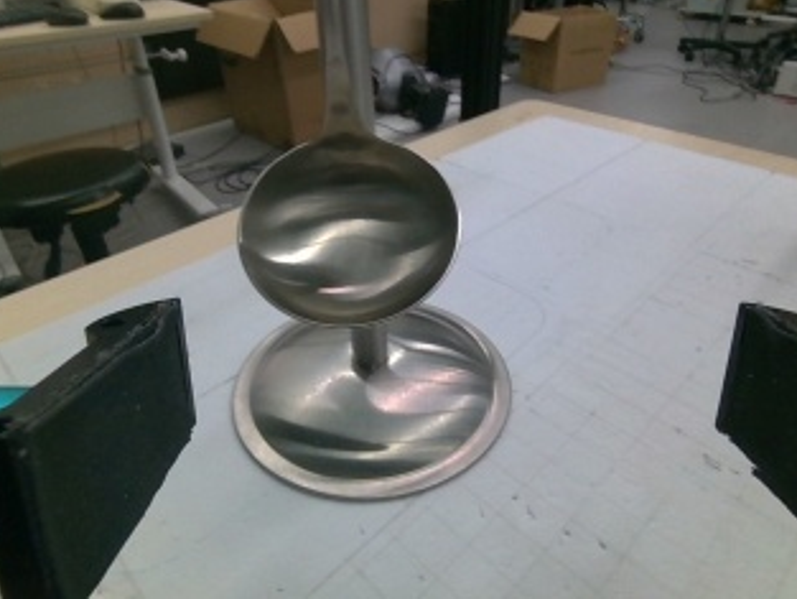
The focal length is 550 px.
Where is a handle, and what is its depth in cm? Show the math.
Position in the image: (352, 31)
Opposite edges: (325, 62), (370, 59)
Span in pixels = sqrt((370 - 325)**2 + (62 - 59)**2) = 45 px
Real span ~ 1.8 cm
Distance = focal length * real span / span in pixels = 550 * 1.8 / 45 = 22.0 cm
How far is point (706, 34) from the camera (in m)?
3.90
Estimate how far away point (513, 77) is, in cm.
316.1
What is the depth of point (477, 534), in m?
0.23
